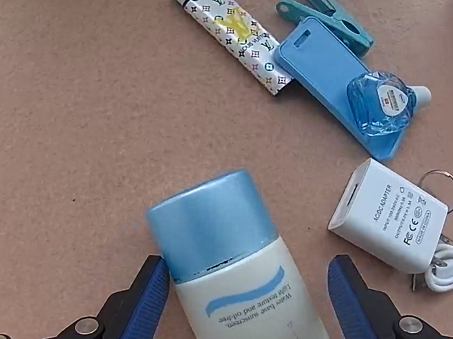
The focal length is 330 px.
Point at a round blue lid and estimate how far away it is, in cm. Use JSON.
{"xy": [215, 222], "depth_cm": 10.5}
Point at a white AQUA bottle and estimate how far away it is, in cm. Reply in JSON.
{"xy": [256, 325], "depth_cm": 10.1}
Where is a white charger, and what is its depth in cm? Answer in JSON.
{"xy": [384, 213], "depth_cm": 12.9}
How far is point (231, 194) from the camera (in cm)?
10.9
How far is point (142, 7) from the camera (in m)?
0.151
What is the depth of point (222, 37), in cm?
14.9
